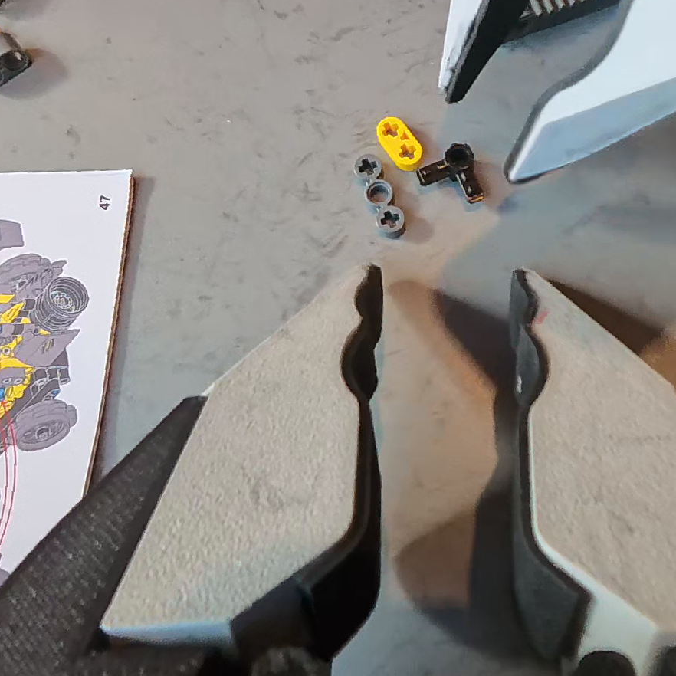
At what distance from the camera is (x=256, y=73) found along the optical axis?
18.0 cm

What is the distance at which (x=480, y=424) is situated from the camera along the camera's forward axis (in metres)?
0.144

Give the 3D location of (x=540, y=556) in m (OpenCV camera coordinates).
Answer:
(0.024, 0.025, 0.068)

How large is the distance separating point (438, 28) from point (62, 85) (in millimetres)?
108

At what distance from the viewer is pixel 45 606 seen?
7.2 cm

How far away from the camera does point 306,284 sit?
162 millimetres

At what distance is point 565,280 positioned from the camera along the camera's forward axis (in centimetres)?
14.7

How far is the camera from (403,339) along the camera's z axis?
0.501 feet

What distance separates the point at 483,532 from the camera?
138 mm

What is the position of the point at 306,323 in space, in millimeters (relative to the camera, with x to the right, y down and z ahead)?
(-4, -3, 113)

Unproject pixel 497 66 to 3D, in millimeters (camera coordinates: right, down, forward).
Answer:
(45, -76, 165)

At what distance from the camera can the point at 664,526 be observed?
0.068 metres

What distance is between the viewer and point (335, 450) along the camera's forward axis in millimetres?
86
